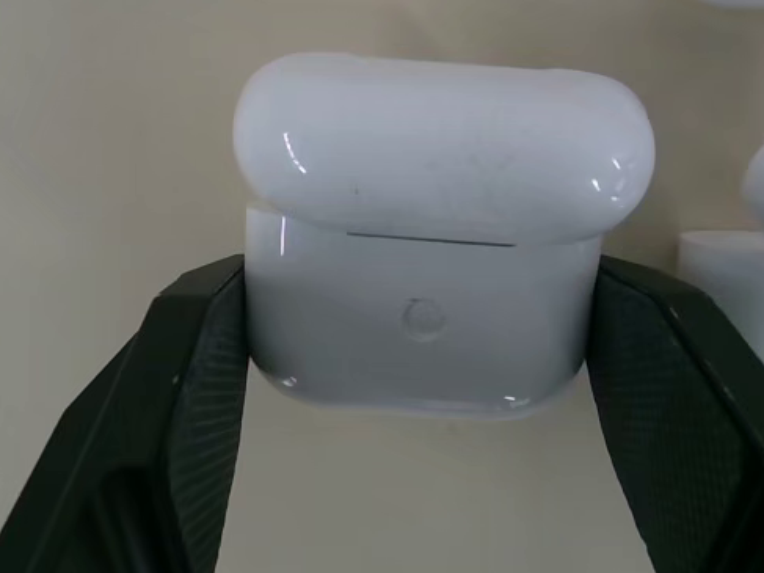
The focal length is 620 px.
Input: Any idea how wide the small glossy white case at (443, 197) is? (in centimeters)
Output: 4.8 centimeters
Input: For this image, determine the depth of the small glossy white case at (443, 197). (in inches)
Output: 2.9 inches
